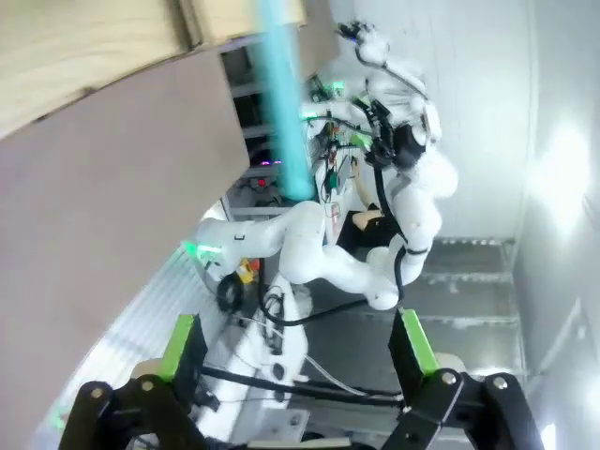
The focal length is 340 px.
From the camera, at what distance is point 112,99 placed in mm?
544

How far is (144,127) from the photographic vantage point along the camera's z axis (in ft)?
2.092

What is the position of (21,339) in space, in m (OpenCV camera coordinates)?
(-0.444, 0.154, 0.373)

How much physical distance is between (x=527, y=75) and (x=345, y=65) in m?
2.296

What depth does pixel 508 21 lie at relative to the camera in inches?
108.57

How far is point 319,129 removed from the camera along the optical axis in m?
2.024

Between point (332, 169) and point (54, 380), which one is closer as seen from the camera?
point (54, 380)

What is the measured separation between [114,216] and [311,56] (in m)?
1.743

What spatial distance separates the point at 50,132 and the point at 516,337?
480.3 cm

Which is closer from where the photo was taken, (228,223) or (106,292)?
(106,292)

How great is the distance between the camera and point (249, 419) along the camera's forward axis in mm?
1150

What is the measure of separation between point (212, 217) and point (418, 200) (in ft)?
2.203

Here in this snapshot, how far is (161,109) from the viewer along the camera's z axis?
0.682 metres

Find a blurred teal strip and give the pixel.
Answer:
[282,104]

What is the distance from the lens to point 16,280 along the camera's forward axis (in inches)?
14.77

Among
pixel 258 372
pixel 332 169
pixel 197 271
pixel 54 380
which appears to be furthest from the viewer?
pixel 332 169

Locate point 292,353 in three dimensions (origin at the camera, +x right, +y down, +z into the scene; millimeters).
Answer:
(-68, 514, 1478)

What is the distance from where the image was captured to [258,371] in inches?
47.27
